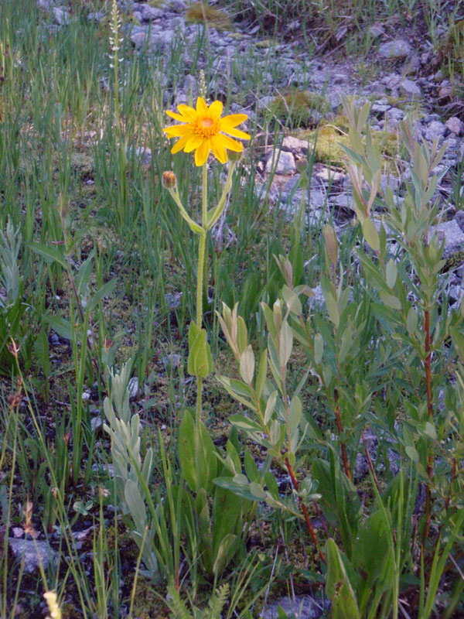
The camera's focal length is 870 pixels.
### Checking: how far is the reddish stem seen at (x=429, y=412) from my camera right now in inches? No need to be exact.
Close to 25 inches.

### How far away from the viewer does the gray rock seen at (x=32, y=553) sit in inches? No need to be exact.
The depth is 26 inches.

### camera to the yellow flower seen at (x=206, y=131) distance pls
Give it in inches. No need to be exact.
I'd estimate 27 inches.

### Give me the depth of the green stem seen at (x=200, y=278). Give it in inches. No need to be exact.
26 inches from the camera.

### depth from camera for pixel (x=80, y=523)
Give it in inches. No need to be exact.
Maybe 27 inches.

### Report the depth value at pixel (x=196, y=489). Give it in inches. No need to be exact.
25 inches or so.

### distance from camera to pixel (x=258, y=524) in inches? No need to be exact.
Roughly 26 inches from the viewpoint.

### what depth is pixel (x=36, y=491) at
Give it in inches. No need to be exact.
Somewhere near 27 inches.

